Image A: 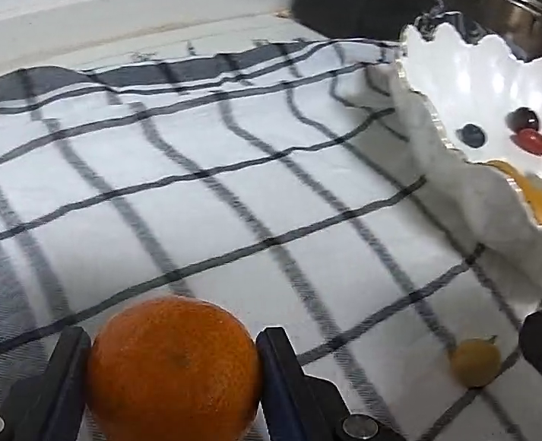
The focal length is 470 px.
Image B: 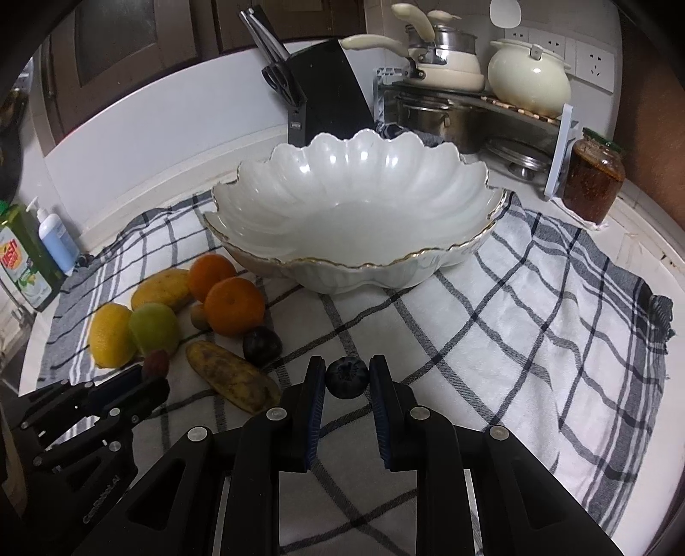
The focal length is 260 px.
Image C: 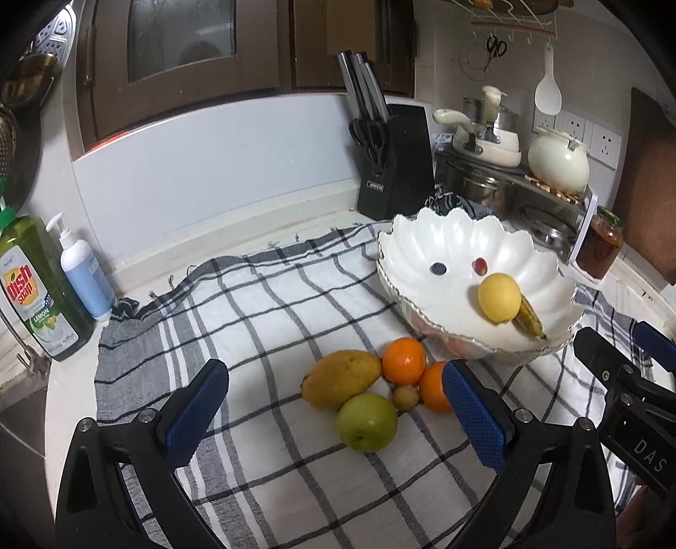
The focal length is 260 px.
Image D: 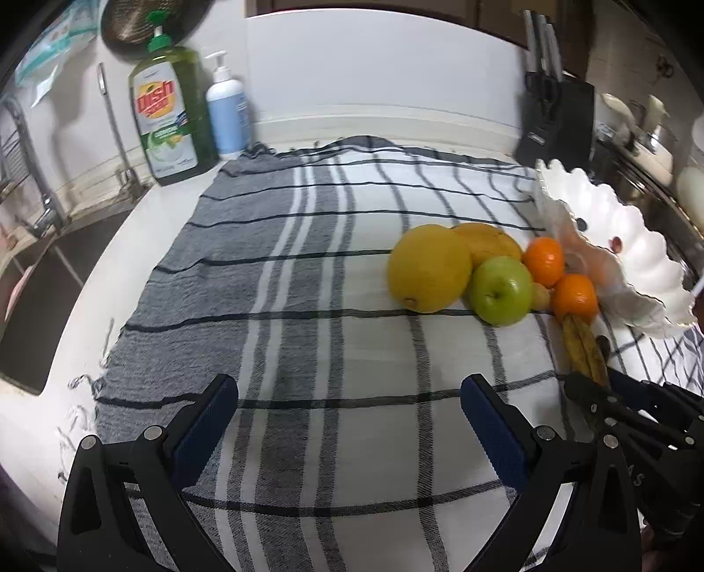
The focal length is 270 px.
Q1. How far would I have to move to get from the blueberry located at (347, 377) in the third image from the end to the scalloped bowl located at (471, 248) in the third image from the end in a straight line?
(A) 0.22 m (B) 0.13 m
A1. B

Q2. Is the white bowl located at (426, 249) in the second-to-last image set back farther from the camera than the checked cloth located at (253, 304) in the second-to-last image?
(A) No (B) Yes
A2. B

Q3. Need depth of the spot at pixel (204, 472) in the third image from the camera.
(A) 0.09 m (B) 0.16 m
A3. B

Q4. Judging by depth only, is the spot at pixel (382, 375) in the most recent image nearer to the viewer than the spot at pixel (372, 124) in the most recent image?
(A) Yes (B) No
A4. A

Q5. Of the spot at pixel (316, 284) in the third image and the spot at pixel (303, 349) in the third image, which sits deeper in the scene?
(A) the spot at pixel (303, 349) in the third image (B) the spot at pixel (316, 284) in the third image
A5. B

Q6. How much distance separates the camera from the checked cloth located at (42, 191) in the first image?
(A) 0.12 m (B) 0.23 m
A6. B

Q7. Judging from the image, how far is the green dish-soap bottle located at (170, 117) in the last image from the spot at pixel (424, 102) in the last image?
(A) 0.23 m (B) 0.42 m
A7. B

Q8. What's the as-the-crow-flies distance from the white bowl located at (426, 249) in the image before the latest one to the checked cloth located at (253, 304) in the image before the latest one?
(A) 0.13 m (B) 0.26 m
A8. B

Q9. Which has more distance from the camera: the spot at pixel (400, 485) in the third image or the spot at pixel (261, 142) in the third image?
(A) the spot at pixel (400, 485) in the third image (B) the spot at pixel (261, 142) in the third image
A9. B

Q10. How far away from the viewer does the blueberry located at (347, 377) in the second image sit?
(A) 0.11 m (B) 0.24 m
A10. A

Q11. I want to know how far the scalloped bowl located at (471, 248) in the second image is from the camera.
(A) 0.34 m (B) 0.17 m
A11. B

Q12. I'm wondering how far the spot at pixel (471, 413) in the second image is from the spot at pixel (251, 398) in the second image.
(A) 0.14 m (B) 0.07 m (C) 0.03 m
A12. A

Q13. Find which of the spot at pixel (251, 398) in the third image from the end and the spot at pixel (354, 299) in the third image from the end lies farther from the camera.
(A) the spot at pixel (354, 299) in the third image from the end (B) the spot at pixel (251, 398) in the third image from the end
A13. A

